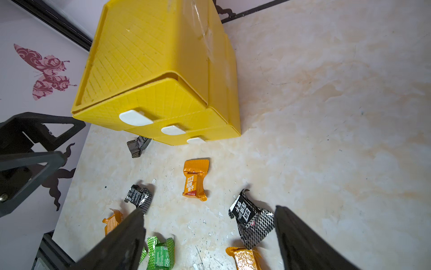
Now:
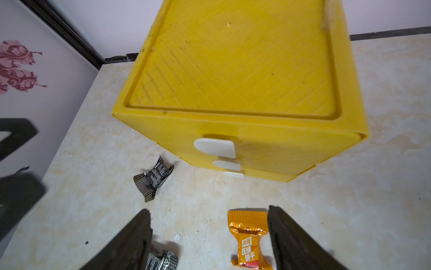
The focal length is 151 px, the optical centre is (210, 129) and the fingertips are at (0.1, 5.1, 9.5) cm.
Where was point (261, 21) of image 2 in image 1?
[144, 21]
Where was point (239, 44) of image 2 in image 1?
[130, 41]
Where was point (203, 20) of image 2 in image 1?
[117, 32]
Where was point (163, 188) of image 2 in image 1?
[147, 149]
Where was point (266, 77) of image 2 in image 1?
[141, 57]
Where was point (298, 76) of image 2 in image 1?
[154, 50]
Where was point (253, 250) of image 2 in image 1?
[193, 184]
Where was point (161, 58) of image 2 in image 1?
[96, 68]
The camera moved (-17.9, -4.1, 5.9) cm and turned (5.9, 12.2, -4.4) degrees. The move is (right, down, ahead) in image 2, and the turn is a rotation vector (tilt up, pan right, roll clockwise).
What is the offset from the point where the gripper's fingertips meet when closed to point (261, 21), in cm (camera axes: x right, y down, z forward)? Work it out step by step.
Match in image 1: (144, 21)
Lens distortion: small
Corrected for the turn = (144, 21) rotated by (-5.9, -12.2, 4.4) degrees = (117, 26)
Parallax in x = 117 - 261 = -144 px
Pixels from centre = 117 - 210 = -93 px
Depth = (focal length * move right - pixels from centre * move ahead) / parallax = (151 * (-17.9) - (-93) * 5.9) / (-144) = (-2702.9 - (-548.7)) / (-144) = -2154.2 / (-144) = 15.0 cm
Right of the camera ≈ 5.1 cm
Down from the camera ≈ -10.0 cm
Offset = (right, down, depth) - fingertips = (5.1, -10.0, 15.0) - (0.1, 5.1, 9.5) = (5.0, -15.1, 5.5) cm
If I closed now, would that point be between the fingertips? no
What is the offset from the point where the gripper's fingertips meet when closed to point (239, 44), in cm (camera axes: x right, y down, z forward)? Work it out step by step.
Match in image 1: (130, 41)
Lens distortion: small
Corrected for the turn = (130, 41) rotated by (-5.9, -12.2, 4.4) degrees = (97, 43)
Parallax in x = 97 - 239 = -142 px
Pixels from centre = 97 - 210 = -113 px
Depth = (focal length * move right - pixels from centre * move ahead) / parallax = (151 * (-17.9) - (-113) * 5.9) / (-142) = (-2702.9 - (-666.7)) / (-142) = -2036.2 / (-142) = 14.3 cm
Right of the camera ≈ 2.8 cm
Down from the camera ≈ -7.5 cm
Offset = (right, down, depth) - fingertips = (2.8, -7.5, 14.3) - (0.1, 5.1, 9.5) = (2.7, -12.6, 4.8) cm
If I closed now, would that point be between the fingertips? no
